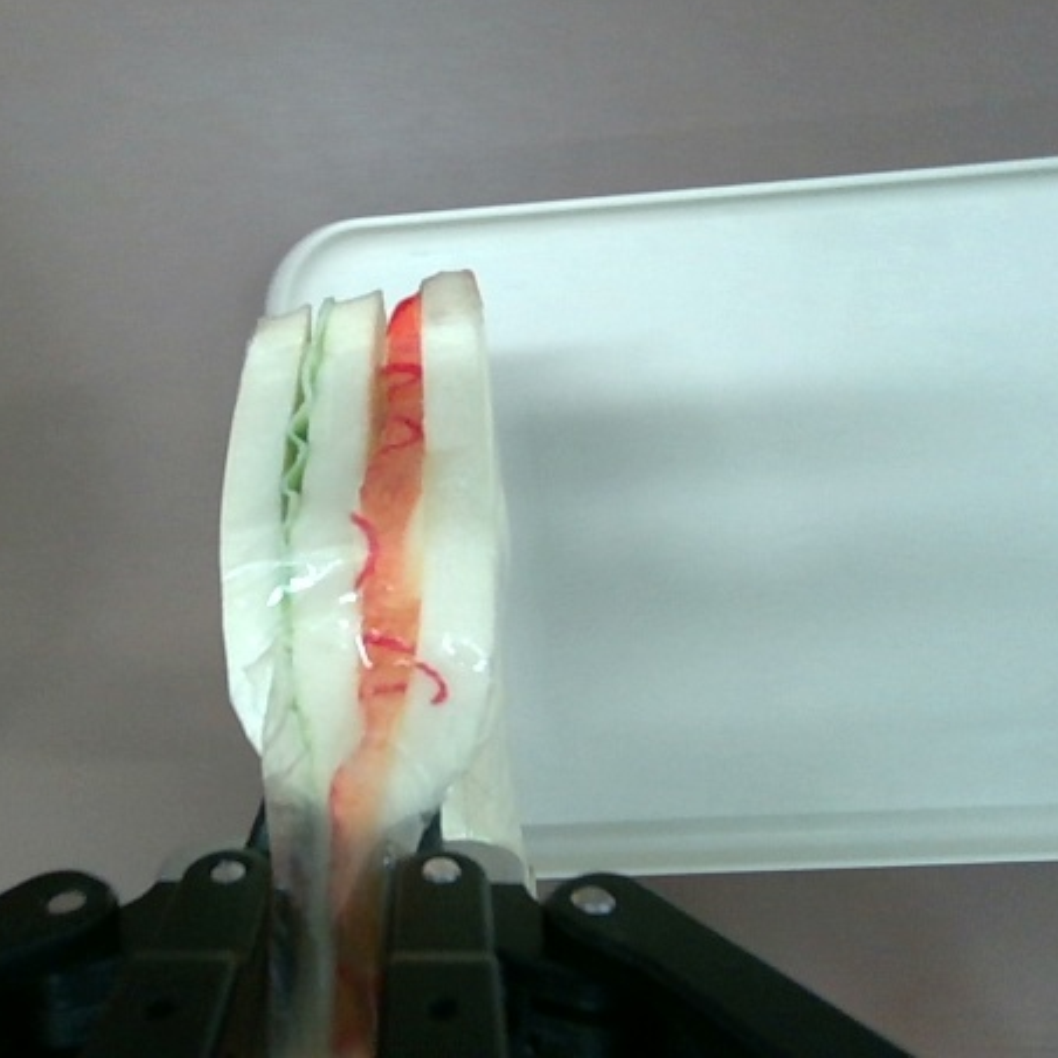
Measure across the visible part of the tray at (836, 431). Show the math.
Actual size ~ 26.5 cm
Opposite edges: (719, 191), (748, 867)
Size in pixels = sqrt((748 - 719)**2 + (867 - 191)**2) = 677 px
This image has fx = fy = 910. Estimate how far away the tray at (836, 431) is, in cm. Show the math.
Depth = focal length * actual size / size in pixels = 910 * 26.5 / 677 = 35.6 cm
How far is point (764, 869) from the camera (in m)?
0.371
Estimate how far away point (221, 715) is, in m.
0.375
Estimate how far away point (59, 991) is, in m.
0.102
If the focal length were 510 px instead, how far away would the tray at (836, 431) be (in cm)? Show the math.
Depth = focal length * actual size / size in pixels = 510 * 26.5 / 677 = 20.0 cm
